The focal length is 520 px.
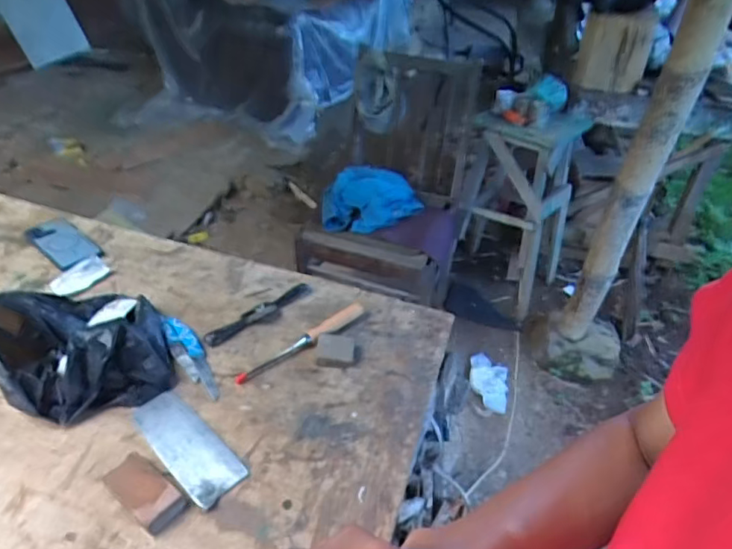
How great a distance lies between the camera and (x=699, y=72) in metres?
1.297

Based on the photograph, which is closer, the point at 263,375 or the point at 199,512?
the point at 199,512

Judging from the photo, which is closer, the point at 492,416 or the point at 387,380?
the point at 387,380

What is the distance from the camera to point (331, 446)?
708 millimetres

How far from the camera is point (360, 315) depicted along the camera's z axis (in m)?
0.896

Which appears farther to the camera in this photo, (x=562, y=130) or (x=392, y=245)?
(x=562, y=130)

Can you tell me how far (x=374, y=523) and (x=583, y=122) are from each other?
186.1cm

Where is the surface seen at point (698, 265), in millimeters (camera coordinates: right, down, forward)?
(1525, -43, 2406)

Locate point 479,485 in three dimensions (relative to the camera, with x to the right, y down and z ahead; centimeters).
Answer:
(34.4, 64.2, 159.1)

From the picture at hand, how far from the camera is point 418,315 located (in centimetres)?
91.5

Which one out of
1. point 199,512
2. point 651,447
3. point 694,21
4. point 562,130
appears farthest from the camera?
point 562,130

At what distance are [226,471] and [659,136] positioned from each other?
135.0 centimetres

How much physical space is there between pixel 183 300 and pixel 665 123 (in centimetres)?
127.2

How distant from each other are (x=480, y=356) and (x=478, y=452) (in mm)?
359

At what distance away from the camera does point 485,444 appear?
1712mm

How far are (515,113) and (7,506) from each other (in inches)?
72.17

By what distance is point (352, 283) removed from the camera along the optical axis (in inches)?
69.10

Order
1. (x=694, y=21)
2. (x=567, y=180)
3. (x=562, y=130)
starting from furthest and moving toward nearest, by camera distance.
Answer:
(x=567, y=180), (x=562, y=130), (x=694, y=21)

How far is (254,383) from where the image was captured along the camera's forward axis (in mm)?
784

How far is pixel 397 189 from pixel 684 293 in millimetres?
1455

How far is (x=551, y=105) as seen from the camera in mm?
1984

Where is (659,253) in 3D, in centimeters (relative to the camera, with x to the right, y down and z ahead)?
(133.3, -9.3, 237.6)

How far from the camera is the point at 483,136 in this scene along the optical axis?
2.026 meters
